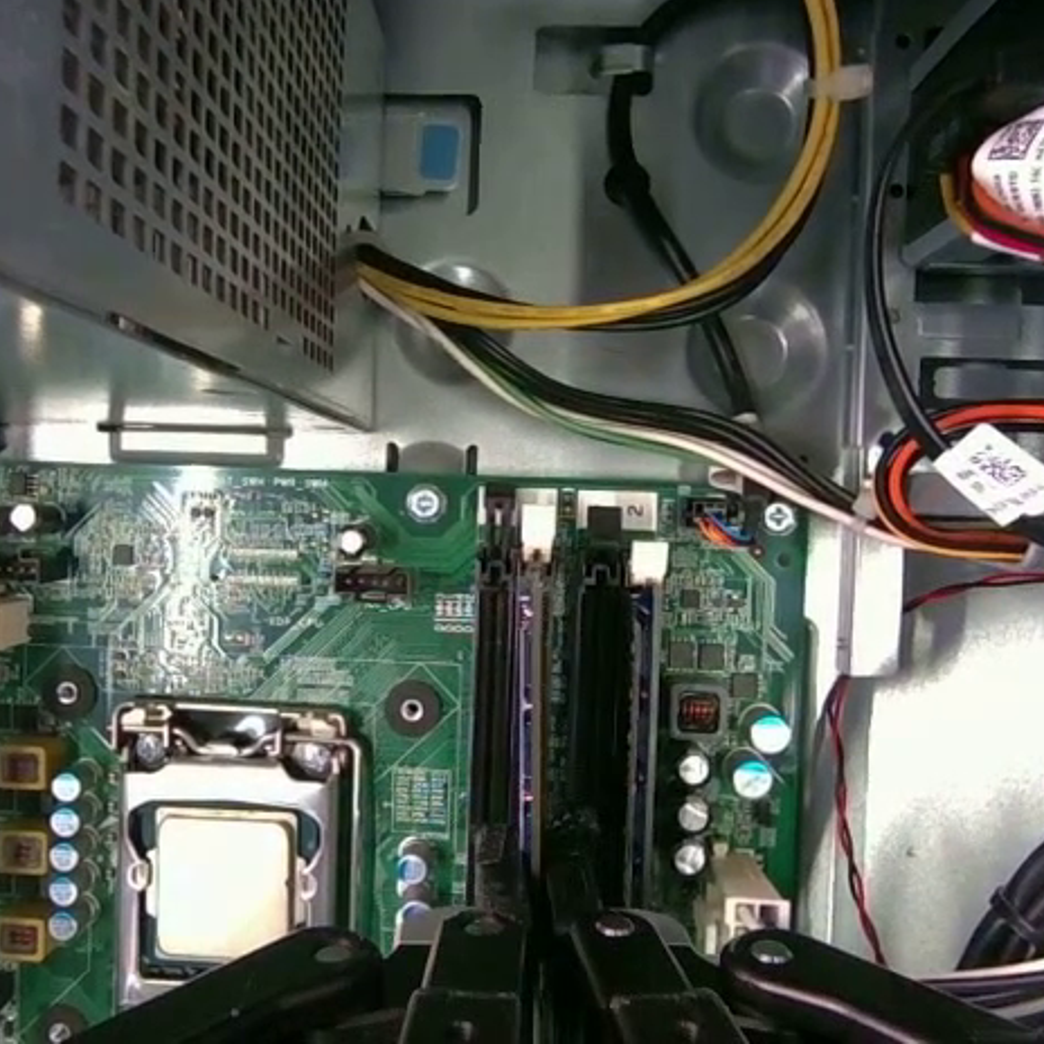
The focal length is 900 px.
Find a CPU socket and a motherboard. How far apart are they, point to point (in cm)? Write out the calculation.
CPU socket: at (241, 840), depth ≈ 18.4 cm
Motherboard: at (106, 727), depth ≈ 19.1 cm
Gap across the image ≈ 3.8 cm
Depth gap = 19.1 − 18.4 = 0.7 cm
Total distance = √(gap across the image² + depth gap²) = √(3.8² + 0.7²) = 3.9 cm
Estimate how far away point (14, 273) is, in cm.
6.2
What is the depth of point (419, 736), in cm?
18.7
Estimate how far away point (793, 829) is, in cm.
18.1
